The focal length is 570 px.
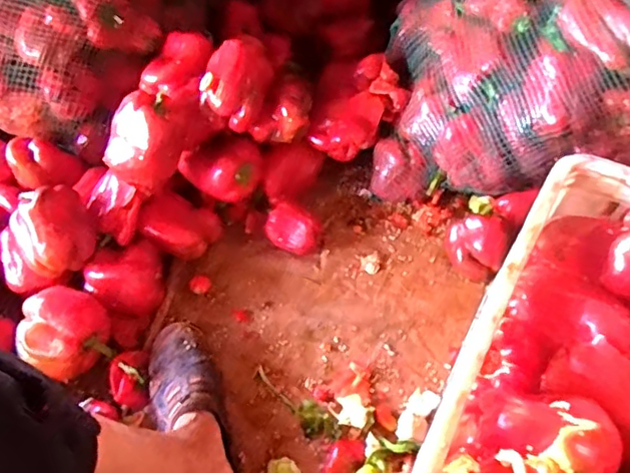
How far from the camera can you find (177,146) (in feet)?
2.487

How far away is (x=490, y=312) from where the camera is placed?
19.85 inches

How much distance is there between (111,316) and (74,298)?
0.219 ft

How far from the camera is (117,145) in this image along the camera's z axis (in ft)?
2.424

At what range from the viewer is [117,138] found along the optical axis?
73.1 centimetres

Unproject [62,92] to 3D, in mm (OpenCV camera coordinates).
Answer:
(-354, -201, 779)

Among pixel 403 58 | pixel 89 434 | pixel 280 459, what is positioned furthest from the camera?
pixel 403 58

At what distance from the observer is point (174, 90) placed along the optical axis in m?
0.810

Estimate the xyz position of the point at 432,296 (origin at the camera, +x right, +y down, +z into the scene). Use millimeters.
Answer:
(166, 84, 820)

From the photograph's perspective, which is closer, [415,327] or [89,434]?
[89,434]

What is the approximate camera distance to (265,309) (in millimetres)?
814

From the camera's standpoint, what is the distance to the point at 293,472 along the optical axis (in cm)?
70.0

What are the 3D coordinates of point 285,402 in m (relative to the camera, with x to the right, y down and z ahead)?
(-0.038, 0.215, 0.753)

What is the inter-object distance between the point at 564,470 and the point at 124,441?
37.3 centimetres

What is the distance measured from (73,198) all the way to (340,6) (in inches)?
24.00

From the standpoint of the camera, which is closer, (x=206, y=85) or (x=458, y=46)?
(x=206, y=85)

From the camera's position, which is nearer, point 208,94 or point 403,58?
point 208,94

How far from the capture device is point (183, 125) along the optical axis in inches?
29.62

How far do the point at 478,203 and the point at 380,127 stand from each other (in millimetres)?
196

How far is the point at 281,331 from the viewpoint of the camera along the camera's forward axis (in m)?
0.798

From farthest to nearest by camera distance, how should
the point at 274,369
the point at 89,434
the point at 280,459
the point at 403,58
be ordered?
1. the point at 403,58
2. the point at 274,369
3. the point at 280,459
4. the point at 89,434

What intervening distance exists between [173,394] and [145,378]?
6.9 cm

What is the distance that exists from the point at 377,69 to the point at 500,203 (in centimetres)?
27.2
